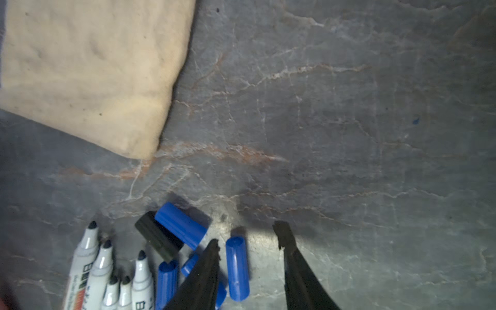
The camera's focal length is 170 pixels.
<question>How far should I advance the hand so its fingertips are level with the blue cap at (188, 230), in cm? No need to be exact.</question>
<answer>2cm</answer>
<question>How far must the arm move sideways so the gripper is aligned with the blue cap at (188, 230), in cm? No need to be exact.</question>
<answer>left: 4cm</answer>
<question>Would you say the black plastic cap at (166, 243) is left or right of the gripper?</question>
<answer>left</answer>
